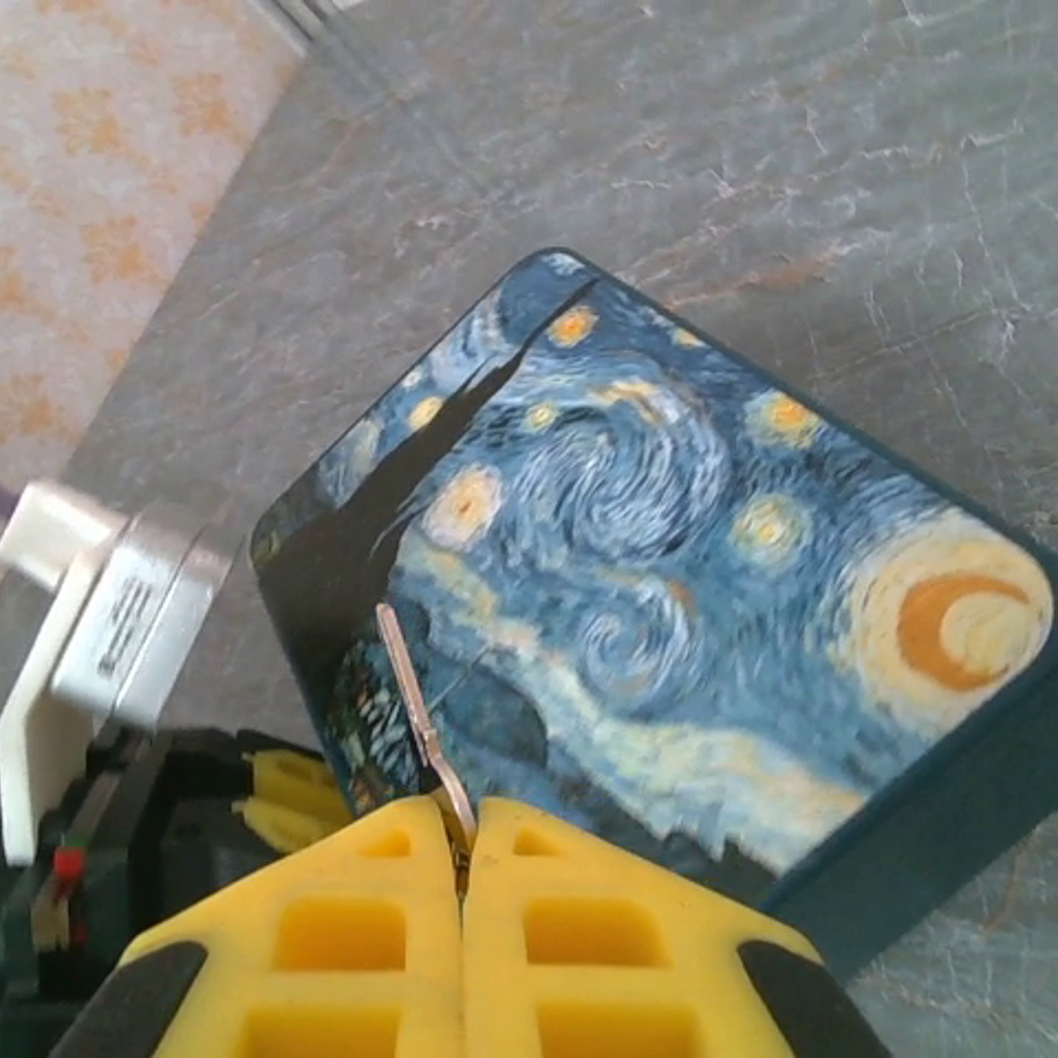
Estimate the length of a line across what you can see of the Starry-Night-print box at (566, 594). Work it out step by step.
Actual span ≈ 19.4 cm
Edges: (334, 446), (987, 861)
Span in pixels = √((987 - 334)² + (861 - 446)²) = 774 px
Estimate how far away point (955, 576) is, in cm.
13.9
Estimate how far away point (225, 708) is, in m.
0.377
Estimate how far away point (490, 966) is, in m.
0.062
